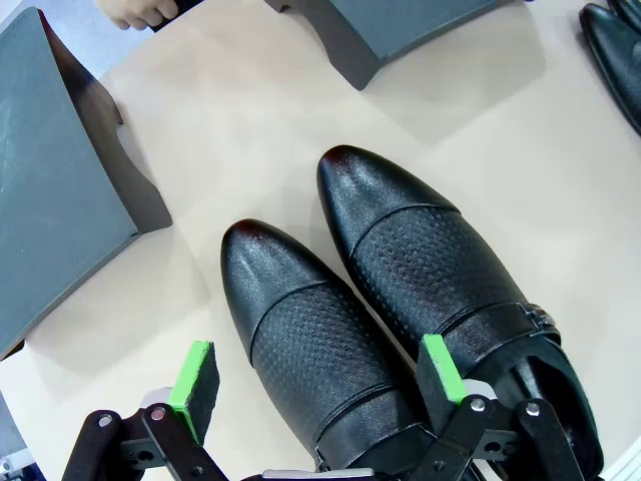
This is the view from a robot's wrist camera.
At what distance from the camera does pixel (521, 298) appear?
18 centimetres
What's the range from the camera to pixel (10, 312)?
17 centimetres
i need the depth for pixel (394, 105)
27 centimetres
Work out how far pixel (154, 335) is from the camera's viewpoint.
26 centimetres
